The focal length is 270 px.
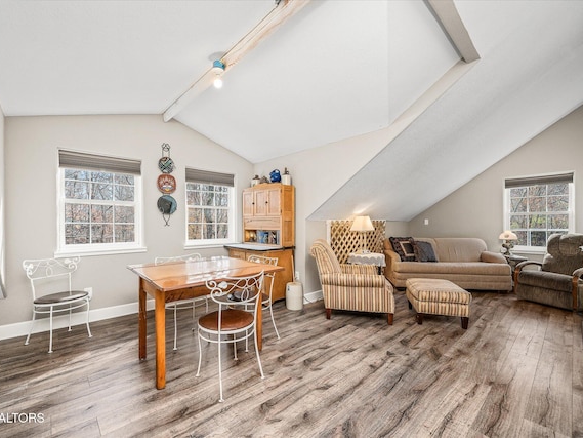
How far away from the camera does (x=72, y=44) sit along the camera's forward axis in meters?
1.87

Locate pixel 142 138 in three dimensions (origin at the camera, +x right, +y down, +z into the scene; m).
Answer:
(-2.06, -1.10, 3.58)

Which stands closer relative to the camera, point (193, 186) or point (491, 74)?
point (491, 74)

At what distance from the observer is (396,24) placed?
2.10 meters

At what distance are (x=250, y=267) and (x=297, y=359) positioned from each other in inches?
36.8

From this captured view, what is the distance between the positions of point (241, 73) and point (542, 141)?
5.48 metres

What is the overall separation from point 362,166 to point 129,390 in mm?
3238

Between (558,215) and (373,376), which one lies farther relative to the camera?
(558,215)

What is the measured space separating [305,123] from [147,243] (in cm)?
271

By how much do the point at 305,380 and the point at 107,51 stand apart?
3002 millimetres

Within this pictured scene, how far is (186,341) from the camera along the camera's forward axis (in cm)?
271

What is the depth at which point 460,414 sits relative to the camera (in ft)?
5.76

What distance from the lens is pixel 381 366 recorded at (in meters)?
2.29

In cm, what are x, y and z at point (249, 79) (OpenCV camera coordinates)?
(-45, -148, 281)

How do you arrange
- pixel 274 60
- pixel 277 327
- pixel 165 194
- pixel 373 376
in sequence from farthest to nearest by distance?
1. pixel 165 194
2. pixel 277 327
3. pixel 274 60
4. pixel 373 376

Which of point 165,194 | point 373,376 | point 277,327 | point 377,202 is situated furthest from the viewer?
point 377,202

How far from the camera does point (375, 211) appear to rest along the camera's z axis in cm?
512

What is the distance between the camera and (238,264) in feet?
9.19

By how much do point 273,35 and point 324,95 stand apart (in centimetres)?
85

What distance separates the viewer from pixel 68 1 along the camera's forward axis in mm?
1518

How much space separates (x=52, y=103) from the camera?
2.63 m

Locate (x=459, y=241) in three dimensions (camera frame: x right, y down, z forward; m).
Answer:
(3.24, 0.44, 5.34)

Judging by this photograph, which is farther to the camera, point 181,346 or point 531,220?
point 531,220
